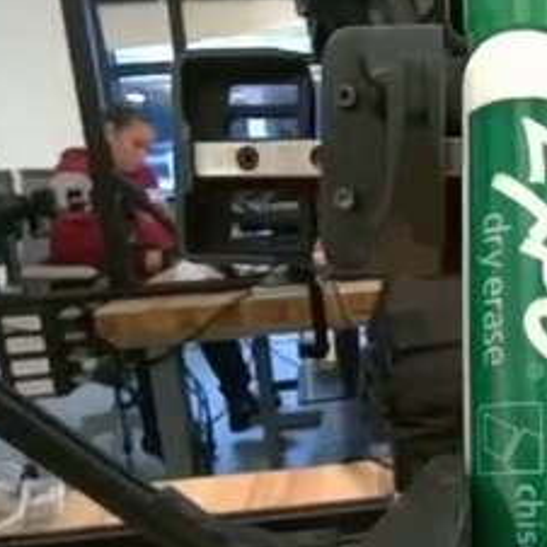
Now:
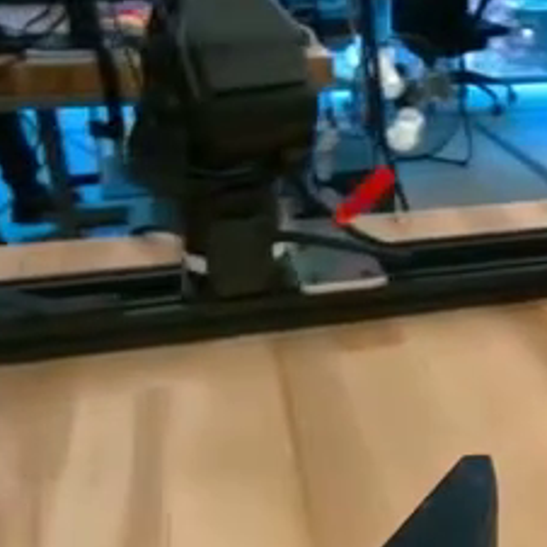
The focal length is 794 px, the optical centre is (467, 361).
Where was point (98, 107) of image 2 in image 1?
[306, 332]
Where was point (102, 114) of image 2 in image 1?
[309, 338]
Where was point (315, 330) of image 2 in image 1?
out of view
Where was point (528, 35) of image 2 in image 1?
out of view
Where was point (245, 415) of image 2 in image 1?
out of view
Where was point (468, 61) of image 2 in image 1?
out of view
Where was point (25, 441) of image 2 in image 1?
out of view
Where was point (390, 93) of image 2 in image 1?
out of view
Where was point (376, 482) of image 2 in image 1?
out of view
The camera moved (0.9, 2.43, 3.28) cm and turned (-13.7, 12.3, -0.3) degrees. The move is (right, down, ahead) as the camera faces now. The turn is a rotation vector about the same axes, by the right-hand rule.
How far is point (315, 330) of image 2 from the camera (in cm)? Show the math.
Same point in image 1: out of view, so can't triangulate
Depth ≈ 45.8 cm
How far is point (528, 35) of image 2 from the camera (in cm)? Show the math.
Same point in image 1: out of view, so can't triangulate
Depth ≈ 421.2 cm
